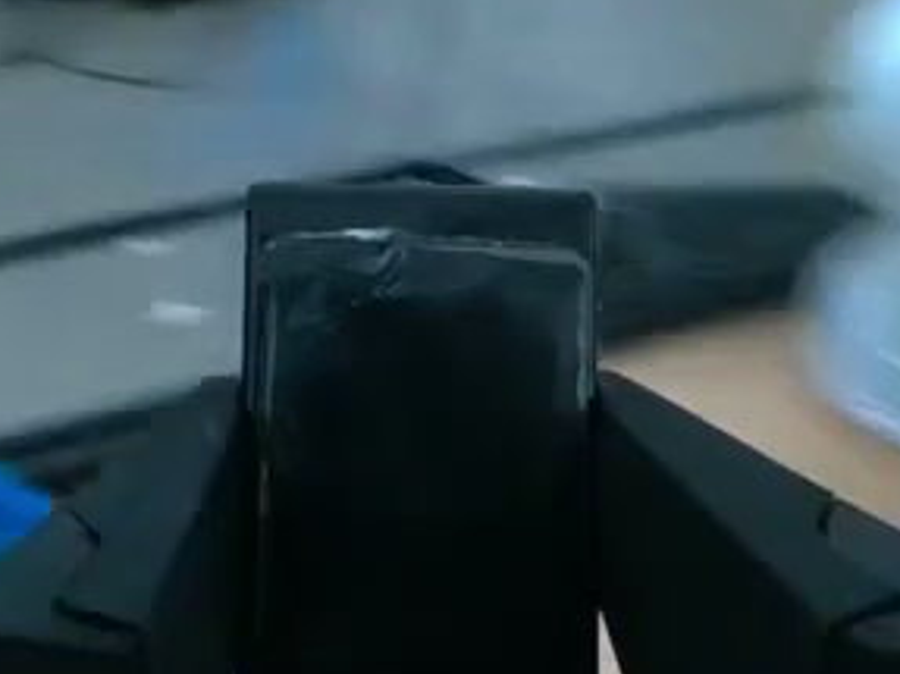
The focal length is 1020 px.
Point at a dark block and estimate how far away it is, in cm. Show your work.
Pixel: (424, 481)
Edge pixels: (256, 485), (592, 487)
Size in pixels = sqrt((592 - 256)^2 + (487 - 485)^2) = 336 px
Actual size: about 3.0 cm
Distance = focal length * actual size / size in pixels = 1020 * 3.0 / 336 = 9.1 cm
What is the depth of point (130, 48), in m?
2.189
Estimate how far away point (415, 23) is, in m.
2.327
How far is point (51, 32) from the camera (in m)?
2.227
